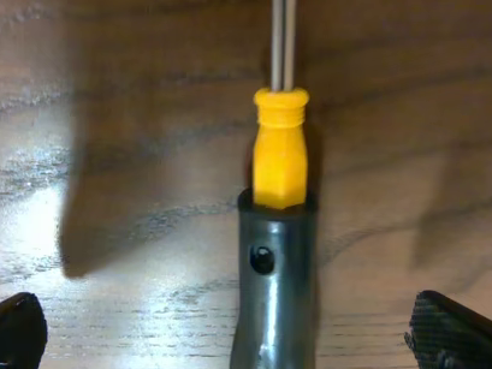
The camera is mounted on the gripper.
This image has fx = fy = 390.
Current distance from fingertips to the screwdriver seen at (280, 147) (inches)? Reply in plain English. Measured at the fingertips, my distance to the screwdriver seen at (280, 147) is 1.8 in.
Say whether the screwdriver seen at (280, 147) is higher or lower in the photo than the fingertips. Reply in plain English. In the photo, the screwdriver seen at (280, 147) appears higher than the fingertips.
